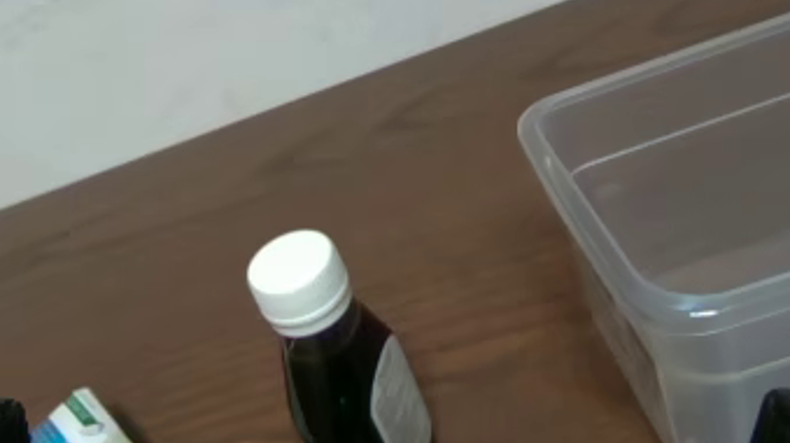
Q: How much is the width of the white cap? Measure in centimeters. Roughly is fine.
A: 3 cm
